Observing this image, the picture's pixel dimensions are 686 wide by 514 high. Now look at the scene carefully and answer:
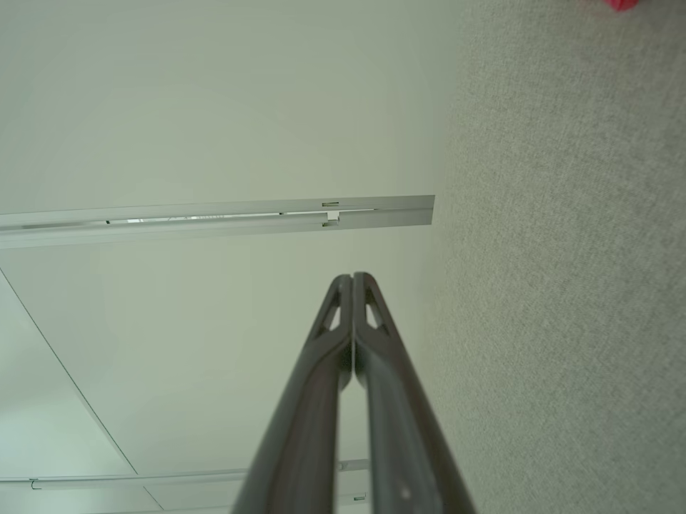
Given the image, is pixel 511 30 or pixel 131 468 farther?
pixel 131 468

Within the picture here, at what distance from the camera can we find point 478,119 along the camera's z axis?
274mm

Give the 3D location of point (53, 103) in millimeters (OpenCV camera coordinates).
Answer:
(-525, -278, 618)

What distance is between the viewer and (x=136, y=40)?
1.880 feet

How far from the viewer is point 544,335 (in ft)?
0.64

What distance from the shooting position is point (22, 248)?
75.7 centimetres

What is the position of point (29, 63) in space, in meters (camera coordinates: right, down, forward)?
(-0.542, -0.335, 0.582)

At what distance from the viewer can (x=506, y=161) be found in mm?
232

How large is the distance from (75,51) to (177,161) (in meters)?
0.24

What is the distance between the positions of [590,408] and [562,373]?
0.071 ft

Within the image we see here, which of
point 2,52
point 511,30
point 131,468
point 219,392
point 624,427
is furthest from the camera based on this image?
point 131,468

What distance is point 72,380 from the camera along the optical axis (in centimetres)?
96.9

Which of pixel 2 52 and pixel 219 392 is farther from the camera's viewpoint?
pixel 219 392

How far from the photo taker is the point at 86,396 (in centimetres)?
100.9

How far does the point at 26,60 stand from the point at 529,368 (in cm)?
85.6

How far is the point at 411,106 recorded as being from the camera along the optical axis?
64.9 centimetres

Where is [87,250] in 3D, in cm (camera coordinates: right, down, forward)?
(-56.6, -1.4, 77.0)

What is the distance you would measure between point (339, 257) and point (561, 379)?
65.1cm

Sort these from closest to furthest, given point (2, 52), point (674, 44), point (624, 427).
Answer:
point (674, 44) → point (624, 427) → point (2, 52)

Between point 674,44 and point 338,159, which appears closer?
point 674,44

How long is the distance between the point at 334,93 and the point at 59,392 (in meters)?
1.11

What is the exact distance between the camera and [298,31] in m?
0.58
